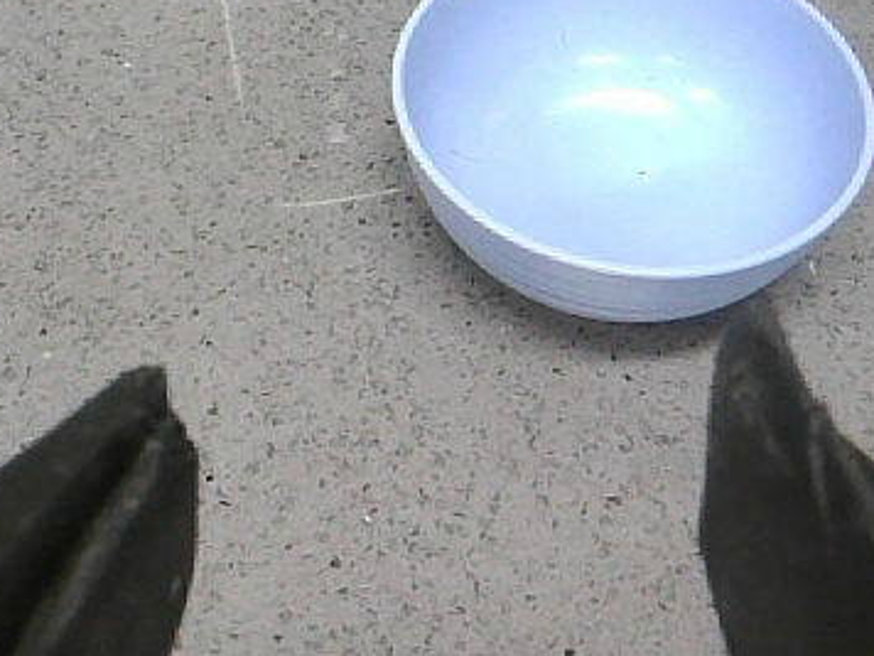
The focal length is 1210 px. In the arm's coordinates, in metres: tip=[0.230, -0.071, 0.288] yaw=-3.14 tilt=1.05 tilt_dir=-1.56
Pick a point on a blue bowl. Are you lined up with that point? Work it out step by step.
Blue bowl: at (639, 124)
Going straight down, the gripper lands: below the picture
Offset right in the picture ≈ 0.055 m
Offset up in the picture ≈ 0.217 m
Picture right, in the arm's axes = (cos(yaw), sin(yaw)) = (cos(-3.14), sin(-3.14)) = (-1.000, -0.002)
Picture up, in the arm's axes = (-sin(yaw), cos(yaw)) = (0.002, -1.000)
Move = offset right × picture right + offset up × picture up = 0.055 × (-1.000, -0.002) + 0.217 × (0.002, -1.000) = (-0.055, -0.217) m
New position = tip + move = (0.230, -0.071) + (-0.055, -0.217) = (0.175, -0.288) m
Length of the move = √((-0.055)² + (-0.217)²) = 0.224 m
Lined up (within 0.02 m)? 0.224 ≥ 0.02, so no
